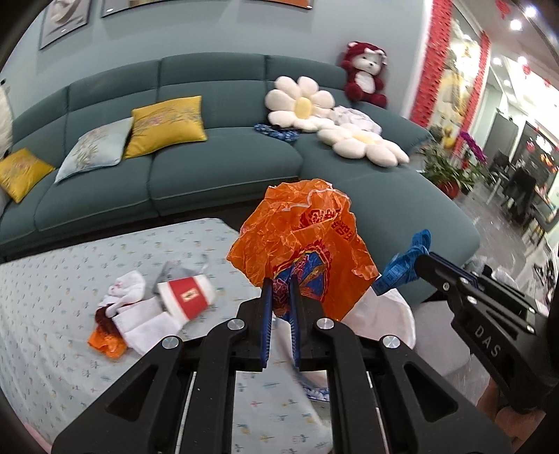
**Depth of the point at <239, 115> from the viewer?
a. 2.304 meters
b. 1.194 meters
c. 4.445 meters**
b

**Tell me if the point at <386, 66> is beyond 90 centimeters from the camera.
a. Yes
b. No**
a

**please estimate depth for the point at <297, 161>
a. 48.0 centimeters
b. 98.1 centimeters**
b

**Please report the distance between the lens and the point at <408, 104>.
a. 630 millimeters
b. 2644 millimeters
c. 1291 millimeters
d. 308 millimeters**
c

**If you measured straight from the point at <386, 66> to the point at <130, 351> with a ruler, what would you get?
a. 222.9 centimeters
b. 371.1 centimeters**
a

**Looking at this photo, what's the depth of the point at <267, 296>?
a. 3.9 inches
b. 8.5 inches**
a

